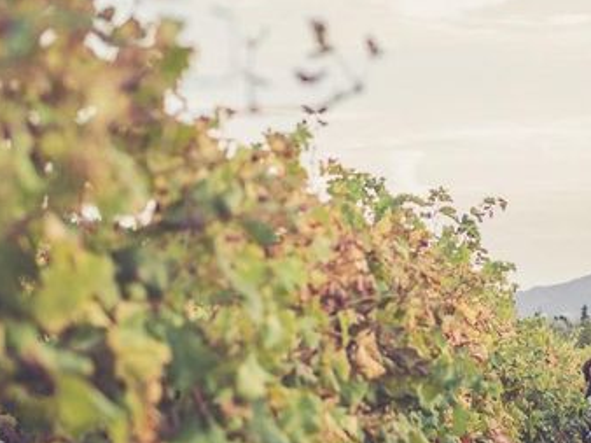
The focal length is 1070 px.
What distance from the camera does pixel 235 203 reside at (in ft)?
8.56

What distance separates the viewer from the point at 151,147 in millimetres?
2658

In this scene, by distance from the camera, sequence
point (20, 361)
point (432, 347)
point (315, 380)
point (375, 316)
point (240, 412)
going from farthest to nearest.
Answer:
point (432, 347) → point (375, 316) → point (315, 380) → point (240, 412) → point (20, 361)

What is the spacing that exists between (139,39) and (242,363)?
34.1 inches

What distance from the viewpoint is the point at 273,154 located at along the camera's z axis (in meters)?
3.41

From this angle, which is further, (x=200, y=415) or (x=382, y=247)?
(x=382, y=247)

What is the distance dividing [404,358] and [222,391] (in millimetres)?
1751

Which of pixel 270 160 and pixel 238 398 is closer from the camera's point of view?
pixel 238 398

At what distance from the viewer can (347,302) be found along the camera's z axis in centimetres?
381

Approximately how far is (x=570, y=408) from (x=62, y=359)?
37.2 ft

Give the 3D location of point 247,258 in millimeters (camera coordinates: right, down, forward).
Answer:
(-117, 90, 2651)

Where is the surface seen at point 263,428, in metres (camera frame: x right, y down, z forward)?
(-0.08, 0.51, 2.65)

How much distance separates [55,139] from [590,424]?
10546 millimetres

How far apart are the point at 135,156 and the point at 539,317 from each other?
1157 cm

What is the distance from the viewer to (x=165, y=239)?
2652mm

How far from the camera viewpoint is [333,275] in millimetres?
3752

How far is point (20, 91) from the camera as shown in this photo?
7.45 feet

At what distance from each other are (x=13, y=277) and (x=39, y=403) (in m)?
0.45

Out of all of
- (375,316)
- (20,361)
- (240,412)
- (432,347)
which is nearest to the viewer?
(20,361)

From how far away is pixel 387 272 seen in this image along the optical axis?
4.44 metres

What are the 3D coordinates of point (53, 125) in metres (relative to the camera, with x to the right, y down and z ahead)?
(-0.50, -0.20, 2.30)

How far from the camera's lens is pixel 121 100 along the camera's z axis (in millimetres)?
2144

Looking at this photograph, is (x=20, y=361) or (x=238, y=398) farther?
(x=238, y=398)
